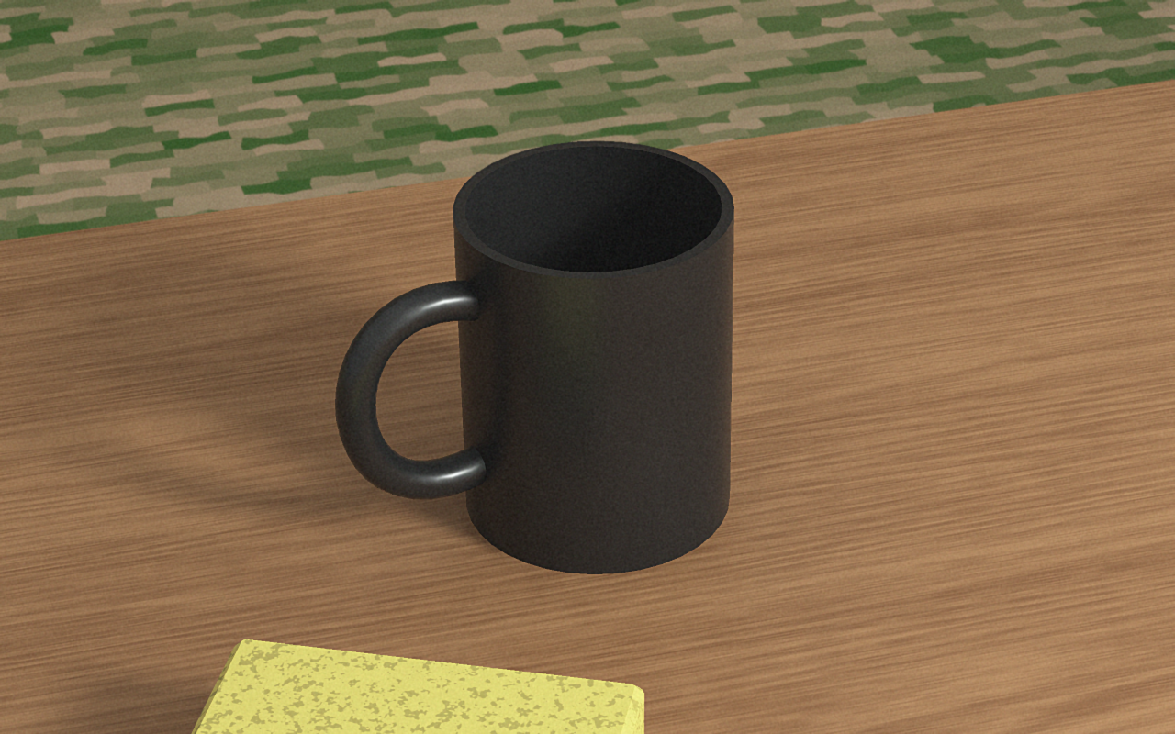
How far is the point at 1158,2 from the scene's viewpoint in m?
2.83

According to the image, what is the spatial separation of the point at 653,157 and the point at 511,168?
0.118ft

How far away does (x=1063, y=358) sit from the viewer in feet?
2.60

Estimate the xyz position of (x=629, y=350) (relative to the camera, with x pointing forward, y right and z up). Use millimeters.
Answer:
(676, 10, 4)

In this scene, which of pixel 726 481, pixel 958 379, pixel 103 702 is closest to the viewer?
pixel 103 702

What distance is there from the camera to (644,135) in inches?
102.70

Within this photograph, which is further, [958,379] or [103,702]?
[958,379]

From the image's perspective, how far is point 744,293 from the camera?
826 millimetres

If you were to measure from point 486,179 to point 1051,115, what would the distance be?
0.28 meters

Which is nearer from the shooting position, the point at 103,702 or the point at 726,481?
the point at 103,702

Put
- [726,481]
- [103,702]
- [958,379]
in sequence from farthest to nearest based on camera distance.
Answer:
1. [958,379]
2. [726,481]
3. [103,702]

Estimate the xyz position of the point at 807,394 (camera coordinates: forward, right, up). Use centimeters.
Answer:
(78.0, 6.1, -0.7)

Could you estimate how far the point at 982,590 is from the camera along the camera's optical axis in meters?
0.70

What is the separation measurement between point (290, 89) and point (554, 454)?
6.706 feet

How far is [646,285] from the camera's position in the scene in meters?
0.67

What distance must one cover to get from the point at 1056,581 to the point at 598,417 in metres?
0.12

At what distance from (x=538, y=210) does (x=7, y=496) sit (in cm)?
16.0

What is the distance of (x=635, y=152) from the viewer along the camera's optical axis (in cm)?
71.9

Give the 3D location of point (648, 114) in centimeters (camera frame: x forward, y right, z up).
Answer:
(264.4, 5.7, 23.7)

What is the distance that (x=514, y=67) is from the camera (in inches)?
107.52

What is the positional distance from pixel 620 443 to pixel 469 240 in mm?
62

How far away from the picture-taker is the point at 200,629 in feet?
2.28
